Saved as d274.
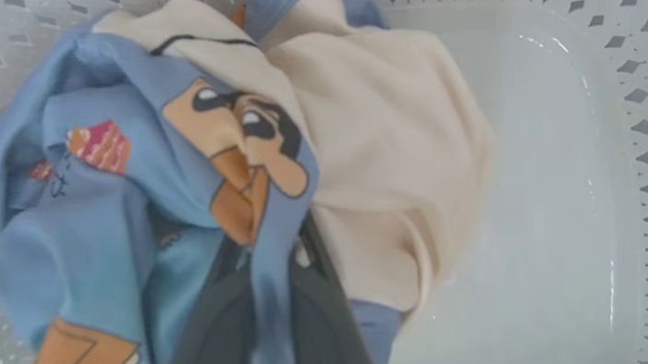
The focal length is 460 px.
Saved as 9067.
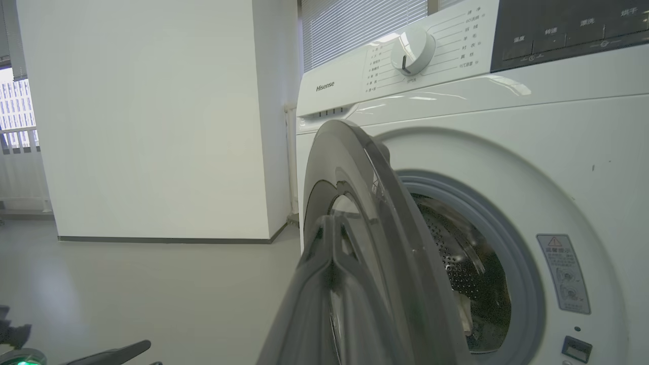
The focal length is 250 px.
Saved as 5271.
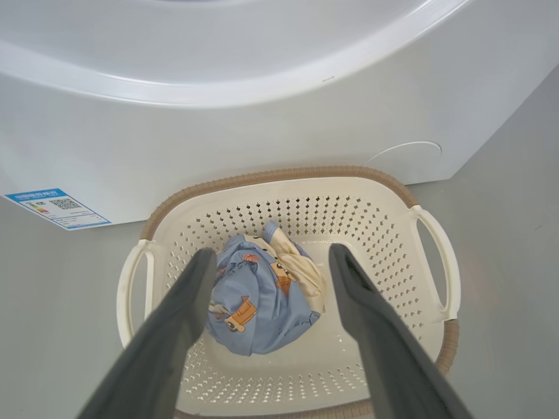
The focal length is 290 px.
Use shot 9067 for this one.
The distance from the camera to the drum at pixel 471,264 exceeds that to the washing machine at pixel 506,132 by 6.0 cm.
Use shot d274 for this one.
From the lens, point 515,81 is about 16.1 cm away.
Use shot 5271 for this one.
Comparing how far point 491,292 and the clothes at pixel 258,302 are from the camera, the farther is point 491,292.
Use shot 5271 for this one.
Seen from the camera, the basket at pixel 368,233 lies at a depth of 35.1 cm.
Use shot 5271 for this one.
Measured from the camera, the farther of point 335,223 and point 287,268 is point 335,223.
